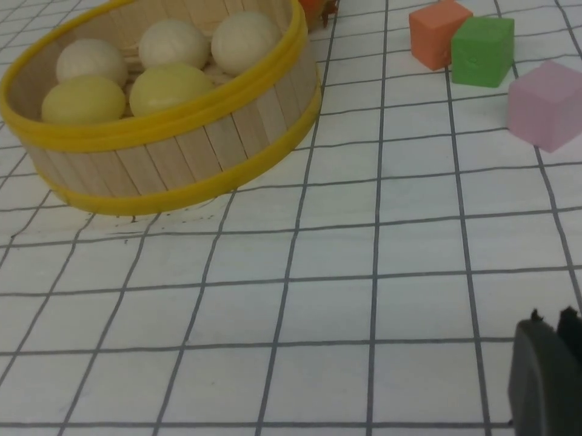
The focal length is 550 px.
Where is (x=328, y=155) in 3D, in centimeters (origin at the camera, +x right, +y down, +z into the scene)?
(2.4, -4.1, 35.9)

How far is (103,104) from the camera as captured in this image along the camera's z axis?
0.379 meters

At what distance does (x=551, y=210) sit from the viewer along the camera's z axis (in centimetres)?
28.1

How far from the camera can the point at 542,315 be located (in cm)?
24.3

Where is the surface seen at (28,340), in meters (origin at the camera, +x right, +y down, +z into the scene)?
(-0.146, 0.069, 0.321)

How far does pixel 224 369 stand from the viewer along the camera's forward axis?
0.267 m

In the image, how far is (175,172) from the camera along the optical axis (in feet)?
1.135

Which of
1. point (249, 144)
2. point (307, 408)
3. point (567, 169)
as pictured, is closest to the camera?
point (307, 408)

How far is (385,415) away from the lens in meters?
0.231

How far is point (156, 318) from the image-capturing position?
303 mm

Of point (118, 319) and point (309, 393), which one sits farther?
point (118, 319)

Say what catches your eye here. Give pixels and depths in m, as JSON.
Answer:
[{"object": "basket", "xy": [176, 154], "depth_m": 0.338}]

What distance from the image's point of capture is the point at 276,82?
1.157 feet

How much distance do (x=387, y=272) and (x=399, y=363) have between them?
5.0cm

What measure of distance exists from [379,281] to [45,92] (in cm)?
31.5

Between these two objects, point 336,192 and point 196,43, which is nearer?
point 336,192

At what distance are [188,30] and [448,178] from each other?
0.743 feet

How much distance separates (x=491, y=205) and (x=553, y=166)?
0.047 m
